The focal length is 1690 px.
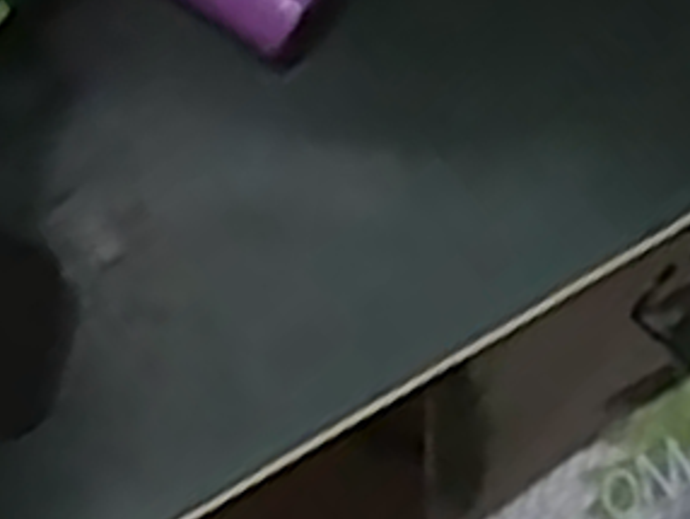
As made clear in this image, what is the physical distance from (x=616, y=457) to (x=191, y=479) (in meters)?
0.229

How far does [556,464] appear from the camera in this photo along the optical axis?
52.2 centimetres

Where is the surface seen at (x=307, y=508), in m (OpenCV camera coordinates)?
(-0.021, 0.139, 0.950)

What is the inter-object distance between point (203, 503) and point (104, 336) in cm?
3.5

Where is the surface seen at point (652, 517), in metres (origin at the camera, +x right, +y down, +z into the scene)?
(0.086, 0.073, 0.492)

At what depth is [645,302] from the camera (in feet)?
1.670

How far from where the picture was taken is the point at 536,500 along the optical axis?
1.711ft

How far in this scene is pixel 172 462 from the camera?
0.994 feet

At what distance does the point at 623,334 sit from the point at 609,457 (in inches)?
1.44

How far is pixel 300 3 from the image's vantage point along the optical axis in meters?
0.296

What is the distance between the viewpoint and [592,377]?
0.519 meters

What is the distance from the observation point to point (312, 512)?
0.951m

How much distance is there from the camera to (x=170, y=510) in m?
0.303

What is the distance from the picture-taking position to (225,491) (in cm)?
30.3

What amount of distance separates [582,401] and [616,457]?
0.023 m

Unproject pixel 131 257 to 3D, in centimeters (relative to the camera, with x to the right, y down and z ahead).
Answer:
(-3.9, 0.0, 30.4)

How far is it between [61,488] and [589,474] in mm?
240
